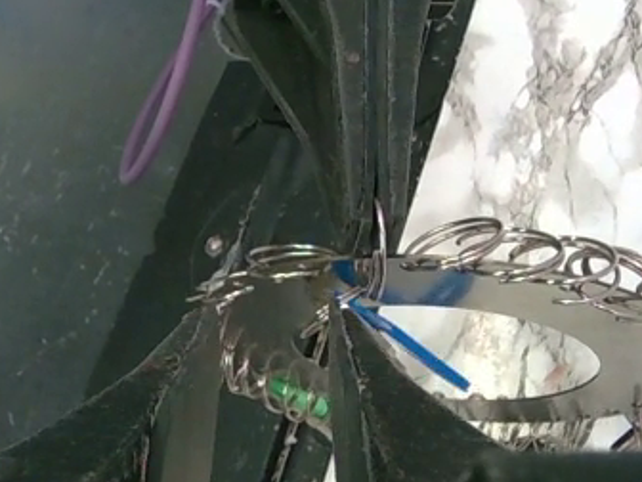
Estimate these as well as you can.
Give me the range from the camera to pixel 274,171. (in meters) 0.445 meters
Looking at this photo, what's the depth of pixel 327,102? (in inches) 6.2 inches
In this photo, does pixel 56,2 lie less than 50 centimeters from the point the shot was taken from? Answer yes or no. no
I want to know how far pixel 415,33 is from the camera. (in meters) 0.144 meters
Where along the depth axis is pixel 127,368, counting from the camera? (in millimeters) 419 millimeters
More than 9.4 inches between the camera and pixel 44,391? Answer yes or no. yes
